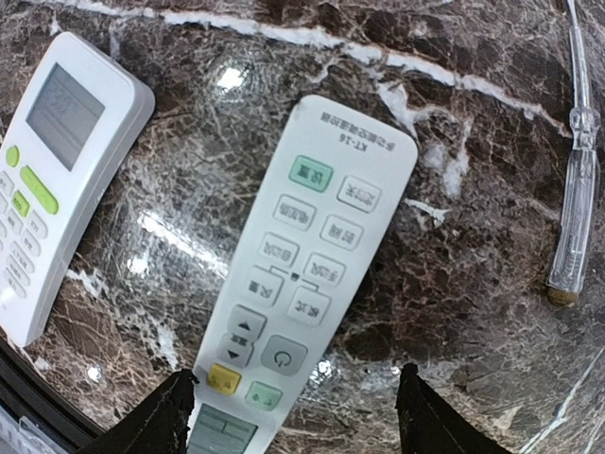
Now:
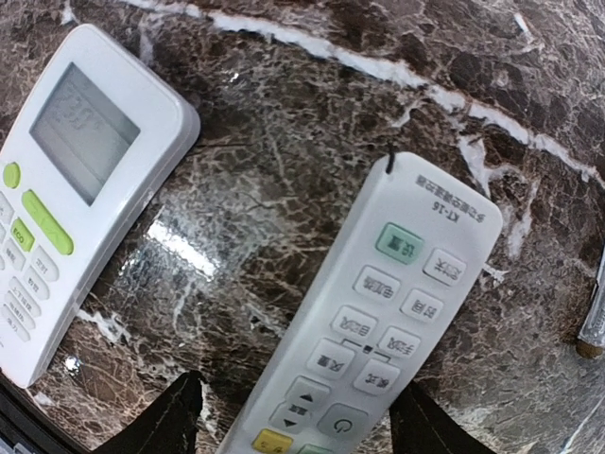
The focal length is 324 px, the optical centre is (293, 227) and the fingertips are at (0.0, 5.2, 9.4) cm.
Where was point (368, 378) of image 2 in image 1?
[298, 305]
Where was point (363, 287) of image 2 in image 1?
[280, 213]
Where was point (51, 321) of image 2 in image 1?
[42, 275]
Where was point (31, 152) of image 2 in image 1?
[27, 136]
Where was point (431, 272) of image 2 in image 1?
[344, 198]
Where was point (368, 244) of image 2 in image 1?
[282, 176]
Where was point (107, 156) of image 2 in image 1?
[82, 131]
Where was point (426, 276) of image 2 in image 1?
[340, 202]
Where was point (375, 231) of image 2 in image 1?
[287, 163]
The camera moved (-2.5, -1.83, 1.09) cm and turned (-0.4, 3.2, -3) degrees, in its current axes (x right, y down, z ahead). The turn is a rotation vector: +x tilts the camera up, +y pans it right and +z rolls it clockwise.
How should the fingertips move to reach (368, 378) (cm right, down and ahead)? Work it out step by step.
Match in image 1: (298, 305)
Lens distortion: too large to triangulate
Estimated depth ~ 8.0 cm
Right of the camera ~ 2.0 cm
Down from the camera ~ 4.1 cm
Offset = (right, down, depth) - fingertips = (2.0, 4.1, 8.0) - (0.0, 5.2, 9.4) = (2.0, -1.1, -1.4) cm
Between the fingers? maybe
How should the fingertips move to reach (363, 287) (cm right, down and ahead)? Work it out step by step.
Match in image 1: (280, 213)
Lens distortion: small
Corrected for the turn = (280, 213) rotated by (0.4, -3.2, 3) degrees = (263, 210)
Shift in x = 263 - 363 = -100 px
Pixels from centre = 263 - 293 = -30 px
Depth = (focal length * move right - pixels from centre * move ahead) / shift = (324 * (-2.5) - (-30) * 1.09) / (-100) = (-810 - (-32.7)) / (-100) = -777.3 / (-100) = 7.8 cm
Right of the camera = (x - centre x) * depth / focal length = (363 - 293) * 7.8 / 324 = 1.7 cm
Down from the camera = (y - centre y) * depth / focal length = (287 - 227) * 7.8 / 324 = 1.4 cm
Offset = (right, down, depth) - fingertips = (1.7, 1.4, 7.8) - (0.0, 5.2, 9.4) = (1.7, -3.8, -1.6) cm
Between the fingers? no
